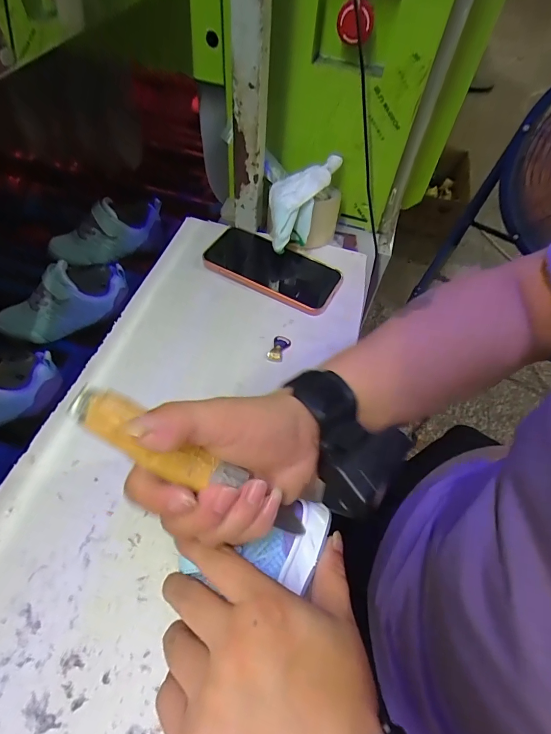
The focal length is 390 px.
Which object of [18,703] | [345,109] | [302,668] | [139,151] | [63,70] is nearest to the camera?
[302,668]

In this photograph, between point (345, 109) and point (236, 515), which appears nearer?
point (236, 515)

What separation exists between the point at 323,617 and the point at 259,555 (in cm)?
5.4

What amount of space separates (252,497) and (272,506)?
1.7 centimetres

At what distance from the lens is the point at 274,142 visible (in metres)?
0.533

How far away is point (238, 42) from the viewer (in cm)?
34.2

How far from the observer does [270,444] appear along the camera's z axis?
22.3cm

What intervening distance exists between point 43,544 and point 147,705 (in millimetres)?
135

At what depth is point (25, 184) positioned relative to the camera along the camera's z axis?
2.244ft

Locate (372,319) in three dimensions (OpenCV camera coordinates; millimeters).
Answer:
(412, -201, 1640)

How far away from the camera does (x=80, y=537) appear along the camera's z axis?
0.300 meters

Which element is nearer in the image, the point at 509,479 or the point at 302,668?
the point at 302,668

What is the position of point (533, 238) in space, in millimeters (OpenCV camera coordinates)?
(911, -455, 1364)

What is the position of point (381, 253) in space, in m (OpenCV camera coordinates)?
(0.172, -0.184, 0.627)

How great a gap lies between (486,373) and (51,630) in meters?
0.376

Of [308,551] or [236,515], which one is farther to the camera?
[308,551]

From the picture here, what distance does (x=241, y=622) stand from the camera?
0.653 feet

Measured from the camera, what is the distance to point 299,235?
47.8cm

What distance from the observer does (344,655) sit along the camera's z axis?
0.204 metres

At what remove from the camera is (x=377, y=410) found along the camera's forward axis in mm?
275

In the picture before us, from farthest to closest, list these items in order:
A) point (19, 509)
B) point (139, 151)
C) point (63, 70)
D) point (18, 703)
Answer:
1. point (139, 151)
2. point (63, 70)
3. point (19, 509)
4. point (18, 703)

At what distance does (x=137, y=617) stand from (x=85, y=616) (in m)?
0.036

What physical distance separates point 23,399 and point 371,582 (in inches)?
16.04
